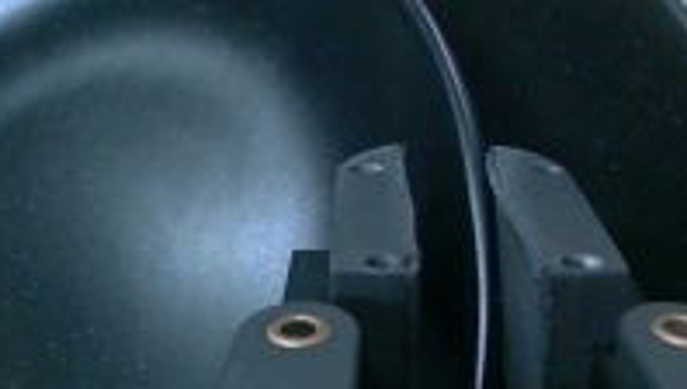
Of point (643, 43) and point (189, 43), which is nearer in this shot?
point (643, 43)

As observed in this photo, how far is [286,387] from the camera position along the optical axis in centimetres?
6.3

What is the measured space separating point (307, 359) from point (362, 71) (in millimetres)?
83

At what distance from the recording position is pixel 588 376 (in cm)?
7.5

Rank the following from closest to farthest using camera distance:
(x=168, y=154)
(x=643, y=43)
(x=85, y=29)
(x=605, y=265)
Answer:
1. (x=605, y=265)
2. (x=643, y=43)
3. (x=168, y=154)
4. (x=85, y=29)

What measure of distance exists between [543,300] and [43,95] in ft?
0.55

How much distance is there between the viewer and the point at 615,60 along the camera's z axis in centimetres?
10.1

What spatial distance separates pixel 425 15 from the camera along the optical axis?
117 mm

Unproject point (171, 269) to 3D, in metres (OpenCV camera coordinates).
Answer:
(-0.037, 0.016, 0.167)

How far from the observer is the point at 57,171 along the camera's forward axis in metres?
0.19

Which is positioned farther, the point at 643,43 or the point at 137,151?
the point at 137,151

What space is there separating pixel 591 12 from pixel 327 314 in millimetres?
63

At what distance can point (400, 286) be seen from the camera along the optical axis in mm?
75

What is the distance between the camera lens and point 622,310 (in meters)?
0.07

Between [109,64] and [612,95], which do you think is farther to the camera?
[109,64]

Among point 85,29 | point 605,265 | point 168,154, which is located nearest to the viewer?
point 605,265

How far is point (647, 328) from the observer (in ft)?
0.23

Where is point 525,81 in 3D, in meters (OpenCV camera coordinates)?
(0.029, -0.018, 0.117)

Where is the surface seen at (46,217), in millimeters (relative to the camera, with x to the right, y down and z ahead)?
(-72, 5, 189)

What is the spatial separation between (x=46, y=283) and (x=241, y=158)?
56 mm

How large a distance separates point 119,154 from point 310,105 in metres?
0.06

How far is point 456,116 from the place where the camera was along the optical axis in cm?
10.2
